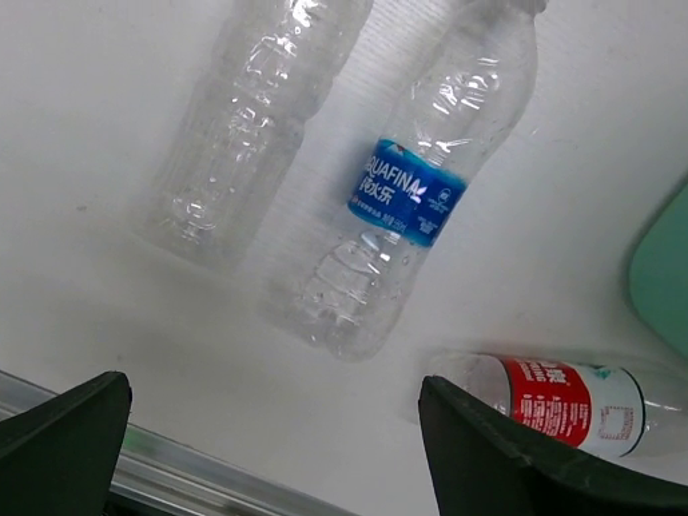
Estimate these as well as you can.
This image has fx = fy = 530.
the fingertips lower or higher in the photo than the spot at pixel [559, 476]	Higher.
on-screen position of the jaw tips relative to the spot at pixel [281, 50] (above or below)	Below.
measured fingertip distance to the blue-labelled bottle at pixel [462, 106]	19.4 centimetres.
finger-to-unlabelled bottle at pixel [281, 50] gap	23.0 centimetres.
